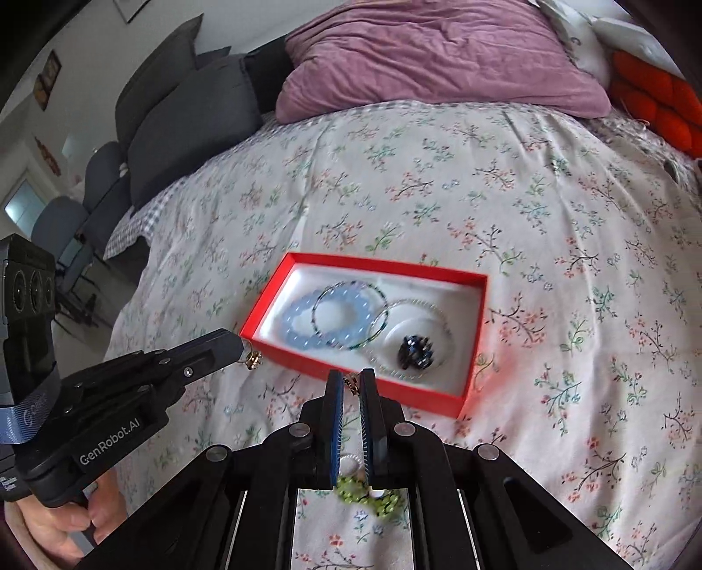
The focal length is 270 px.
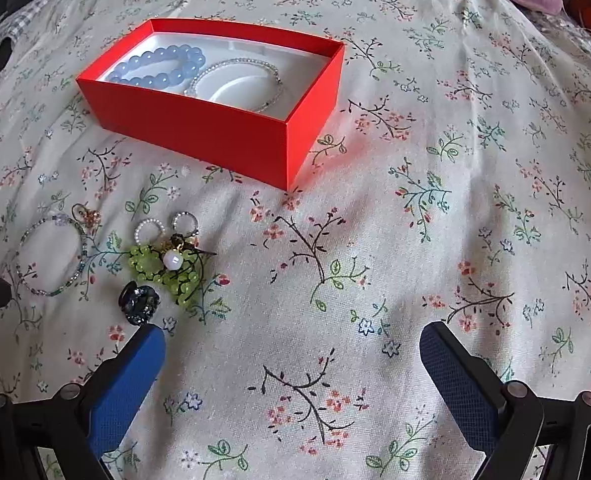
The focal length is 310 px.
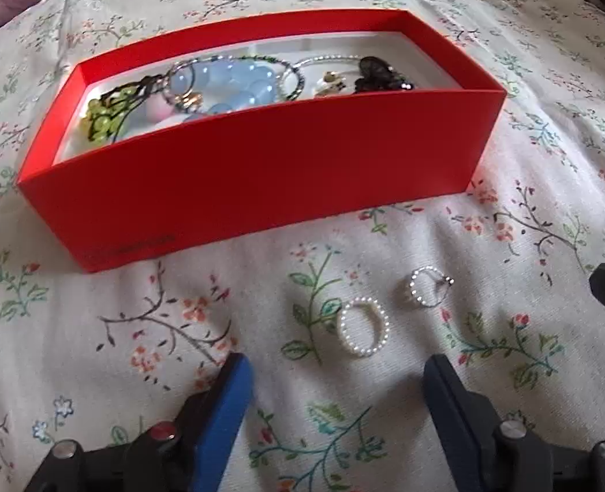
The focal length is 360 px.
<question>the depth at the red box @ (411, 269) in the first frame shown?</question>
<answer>20.3 cm</answer>
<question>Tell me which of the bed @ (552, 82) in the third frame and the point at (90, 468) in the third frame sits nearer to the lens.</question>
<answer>The point at (90, 468) in the third frame</answer>
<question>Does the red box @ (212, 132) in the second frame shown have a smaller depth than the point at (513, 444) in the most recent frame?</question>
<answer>No</answer>
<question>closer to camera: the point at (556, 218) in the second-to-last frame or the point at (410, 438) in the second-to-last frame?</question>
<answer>The point at (410, 438) in the second-to-last frame</answer>
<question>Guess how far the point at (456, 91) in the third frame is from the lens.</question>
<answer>10.7 cm</answer>
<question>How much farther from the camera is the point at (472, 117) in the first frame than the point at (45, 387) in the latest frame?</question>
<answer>21.7 cm</answer>
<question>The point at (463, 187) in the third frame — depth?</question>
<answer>15.1 cm</answer>
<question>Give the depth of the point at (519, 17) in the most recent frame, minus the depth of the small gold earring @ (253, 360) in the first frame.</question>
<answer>4.6 cm</answer>
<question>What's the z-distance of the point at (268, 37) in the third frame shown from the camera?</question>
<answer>16.1 cm</answer>
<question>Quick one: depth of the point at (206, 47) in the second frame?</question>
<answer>19.4 cm</answer>
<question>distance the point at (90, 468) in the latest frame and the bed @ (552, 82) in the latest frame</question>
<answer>36.6 cm</answer>
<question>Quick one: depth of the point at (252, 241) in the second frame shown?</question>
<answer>17.3 cm</answer>
